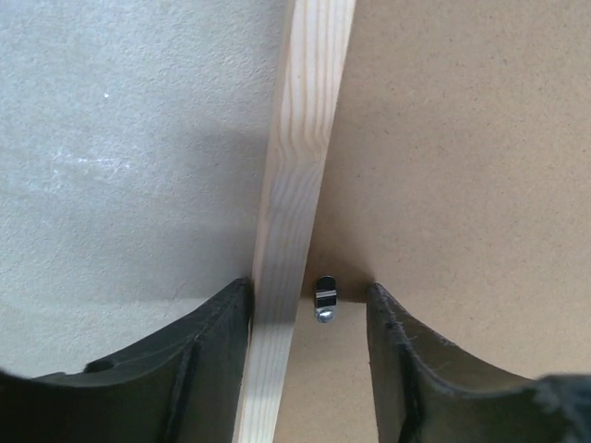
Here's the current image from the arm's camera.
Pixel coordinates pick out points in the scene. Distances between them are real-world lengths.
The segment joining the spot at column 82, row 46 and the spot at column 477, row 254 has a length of 152 millimetres.
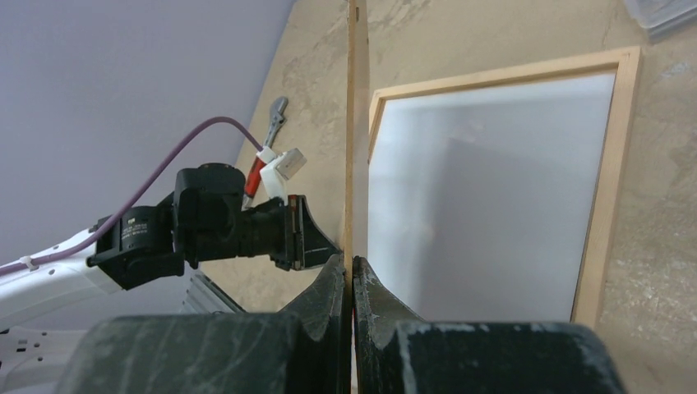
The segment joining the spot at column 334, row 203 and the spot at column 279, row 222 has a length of 159 millimetres.
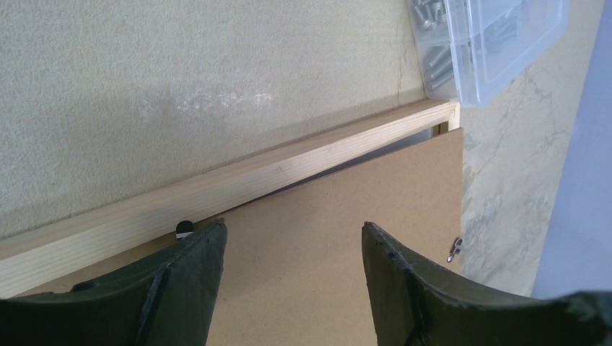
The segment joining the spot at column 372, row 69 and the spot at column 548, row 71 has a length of 285 millimetres.
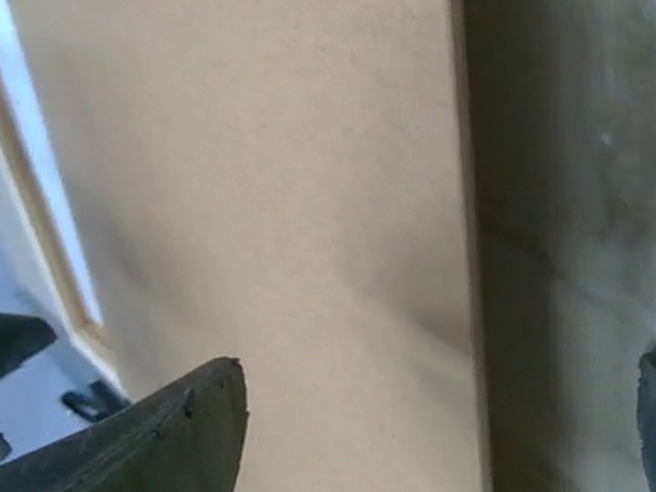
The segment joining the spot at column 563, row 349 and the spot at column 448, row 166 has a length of 50 millimetres.
